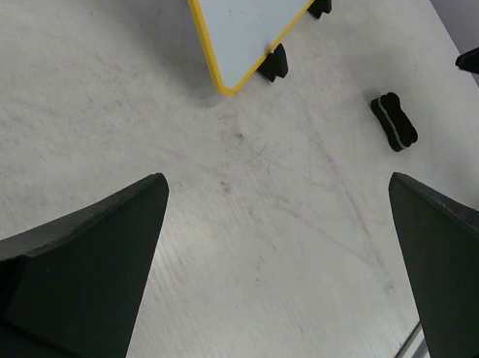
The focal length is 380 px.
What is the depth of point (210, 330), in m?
0.25
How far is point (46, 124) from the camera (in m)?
0.24
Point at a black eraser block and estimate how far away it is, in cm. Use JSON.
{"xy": [397, 125], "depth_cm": 46.0}
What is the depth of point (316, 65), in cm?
43.7
